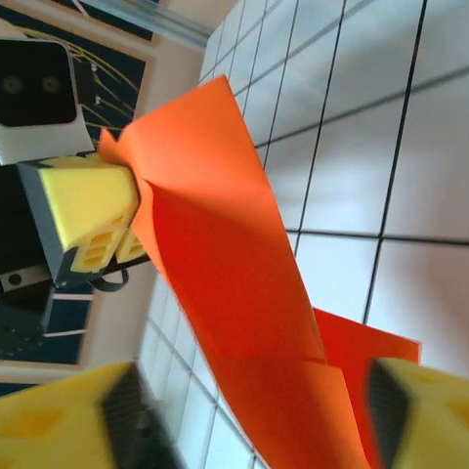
Along the approach axis only, how far from the fingertips to the orange sheet @ column 208, row 225?

4.8 centimetres in the pointing direction.

Is the orange sheet @ column 208, row 225 to the gripper's left or to its right?

Left, I think.

